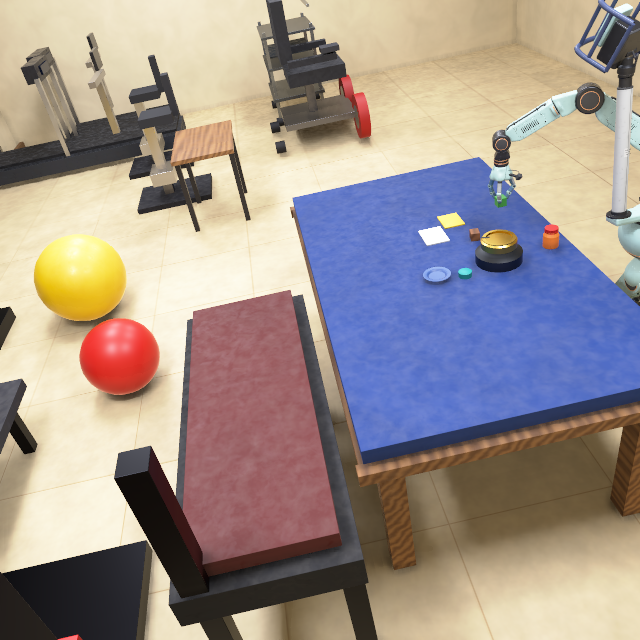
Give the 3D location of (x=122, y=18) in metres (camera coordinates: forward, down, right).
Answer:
(7.482, -3.759, -2.462)

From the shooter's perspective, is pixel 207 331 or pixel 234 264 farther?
pixel 234 264

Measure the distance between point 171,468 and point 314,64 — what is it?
15.105 feet

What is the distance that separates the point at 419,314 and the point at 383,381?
1.323 feet

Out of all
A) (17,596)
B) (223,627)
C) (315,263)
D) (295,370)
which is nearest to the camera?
(17,596)

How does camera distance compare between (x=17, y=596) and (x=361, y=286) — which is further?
(x=361, y=286)

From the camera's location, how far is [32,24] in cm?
737.9

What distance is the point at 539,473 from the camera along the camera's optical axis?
101.64 inches

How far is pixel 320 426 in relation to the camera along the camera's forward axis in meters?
2.091

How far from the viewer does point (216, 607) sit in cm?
168.2

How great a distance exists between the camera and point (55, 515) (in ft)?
9.329

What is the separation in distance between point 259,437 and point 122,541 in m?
1.111

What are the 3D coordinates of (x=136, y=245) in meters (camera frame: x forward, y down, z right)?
(5.096, -0.633, -1.558)

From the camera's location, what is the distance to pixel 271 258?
14.822 feet

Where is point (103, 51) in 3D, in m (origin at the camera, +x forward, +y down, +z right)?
(7.657, -3.426, -2.762)

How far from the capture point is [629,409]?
6.228 ft

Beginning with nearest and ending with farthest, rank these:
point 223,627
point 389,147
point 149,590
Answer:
1. point 223,627
2. point 149,590
3. point 389,147

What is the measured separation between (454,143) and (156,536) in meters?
5.094

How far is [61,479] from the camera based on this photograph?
9.931ft

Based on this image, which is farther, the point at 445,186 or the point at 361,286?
the point at 445,186

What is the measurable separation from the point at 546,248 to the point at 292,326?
1147 millimetres

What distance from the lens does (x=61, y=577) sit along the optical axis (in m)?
2.466

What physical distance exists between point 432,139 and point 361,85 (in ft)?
7.981
